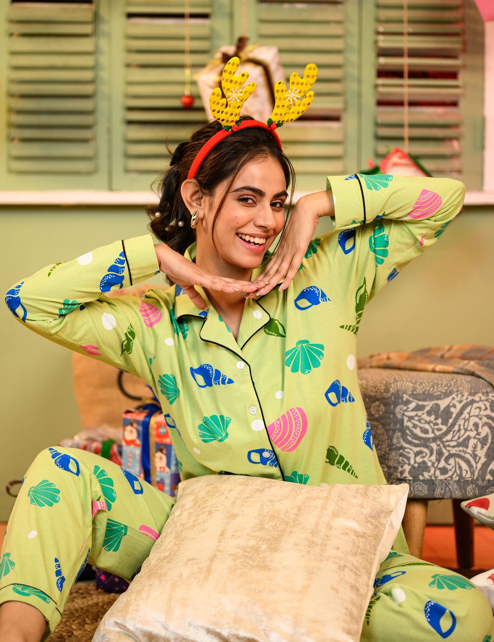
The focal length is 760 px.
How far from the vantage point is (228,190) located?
149 centimetres

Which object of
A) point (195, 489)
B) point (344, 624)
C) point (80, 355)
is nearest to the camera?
point (344, 624)

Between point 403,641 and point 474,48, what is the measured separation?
82.4 inches

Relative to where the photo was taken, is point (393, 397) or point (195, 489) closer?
point (195, 489)

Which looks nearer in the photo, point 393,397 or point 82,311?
point 82,311

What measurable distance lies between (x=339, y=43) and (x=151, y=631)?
81.7 inches

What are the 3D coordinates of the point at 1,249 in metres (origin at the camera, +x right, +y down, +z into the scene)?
(-0.85, -0.25, 2.63)

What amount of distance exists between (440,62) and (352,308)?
1430mm

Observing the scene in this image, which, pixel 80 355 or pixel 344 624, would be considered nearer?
pixel 344 624

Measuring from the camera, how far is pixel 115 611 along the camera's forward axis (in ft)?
3.94

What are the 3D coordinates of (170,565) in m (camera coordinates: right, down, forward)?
(-0.12, 0.39, 1.23)

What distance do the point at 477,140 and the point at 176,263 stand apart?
1576 mm

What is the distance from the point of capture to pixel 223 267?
61.6 inches

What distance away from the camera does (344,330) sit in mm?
1531

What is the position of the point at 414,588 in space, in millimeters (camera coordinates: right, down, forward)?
(265, 425, 1224)

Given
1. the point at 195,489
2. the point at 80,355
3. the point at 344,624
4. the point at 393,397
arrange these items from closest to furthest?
the point at 344,624
the point at 195,489
the point at 393,397
the point at 80,355

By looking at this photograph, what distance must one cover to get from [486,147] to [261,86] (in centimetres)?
84

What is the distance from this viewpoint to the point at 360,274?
156 cm

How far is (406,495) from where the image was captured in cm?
134

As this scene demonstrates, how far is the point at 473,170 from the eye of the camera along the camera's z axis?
2.64 meters

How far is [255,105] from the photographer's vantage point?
7.71 ft

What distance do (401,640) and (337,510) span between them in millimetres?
217

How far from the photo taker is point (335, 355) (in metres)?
1.49
